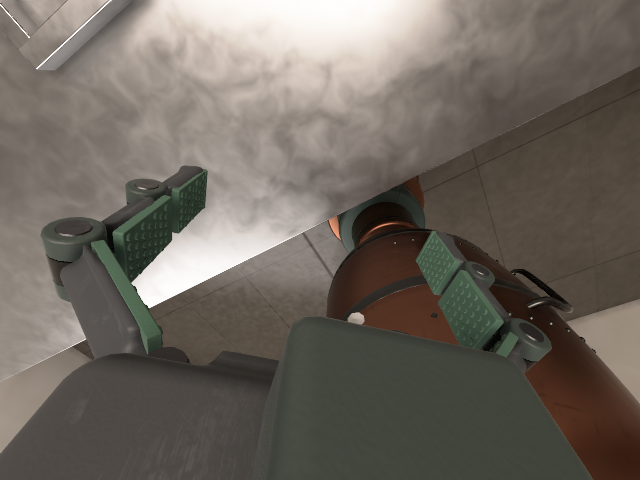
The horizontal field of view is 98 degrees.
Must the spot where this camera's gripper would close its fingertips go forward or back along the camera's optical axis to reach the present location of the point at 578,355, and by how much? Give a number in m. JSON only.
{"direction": "forward", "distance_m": 0.140}

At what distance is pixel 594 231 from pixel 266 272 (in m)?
1.987

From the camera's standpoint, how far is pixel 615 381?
0.998ft

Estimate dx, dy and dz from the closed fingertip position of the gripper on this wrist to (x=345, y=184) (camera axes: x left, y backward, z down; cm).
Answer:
(-5.2, -39.8, -10.1)

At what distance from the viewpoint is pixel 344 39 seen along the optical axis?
0.447 meters

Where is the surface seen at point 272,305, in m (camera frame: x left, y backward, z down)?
(0.334, -1.953, 0.460)

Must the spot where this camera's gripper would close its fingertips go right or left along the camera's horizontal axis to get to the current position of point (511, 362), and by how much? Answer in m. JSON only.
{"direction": "right", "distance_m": 0.025}

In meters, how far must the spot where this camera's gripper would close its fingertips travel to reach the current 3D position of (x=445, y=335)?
0.239

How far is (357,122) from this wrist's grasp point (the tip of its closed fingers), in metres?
0.400

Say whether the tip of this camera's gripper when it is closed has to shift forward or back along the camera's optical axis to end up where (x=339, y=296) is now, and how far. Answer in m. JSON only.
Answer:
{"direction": "forward", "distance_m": 0.337}

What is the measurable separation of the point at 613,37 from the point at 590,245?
1.743 m

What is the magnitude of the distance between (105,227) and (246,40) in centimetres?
47.9

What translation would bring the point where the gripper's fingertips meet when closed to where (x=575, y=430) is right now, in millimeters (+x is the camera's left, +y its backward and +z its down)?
(-218, -66, 176)

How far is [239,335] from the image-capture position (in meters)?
2.111

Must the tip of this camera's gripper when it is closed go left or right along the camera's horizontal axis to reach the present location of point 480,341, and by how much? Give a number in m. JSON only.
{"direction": "right", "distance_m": 0.068}

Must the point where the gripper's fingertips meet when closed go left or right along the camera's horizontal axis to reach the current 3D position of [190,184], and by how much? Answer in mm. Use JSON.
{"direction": "left", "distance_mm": 65}

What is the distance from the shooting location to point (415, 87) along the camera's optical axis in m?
0.481

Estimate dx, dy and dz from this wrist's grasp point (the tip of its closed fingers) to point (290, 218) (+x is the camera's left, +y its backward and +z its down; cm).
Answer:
(6.5, -43.8, -3.4)

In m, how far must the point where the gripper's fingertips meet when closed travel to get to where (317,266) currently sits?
1.618

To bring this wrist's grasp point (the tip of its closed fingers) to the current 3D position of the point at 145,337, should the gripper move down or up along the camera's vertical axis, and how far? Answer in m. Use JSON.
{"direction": "down", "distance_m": 0.036}
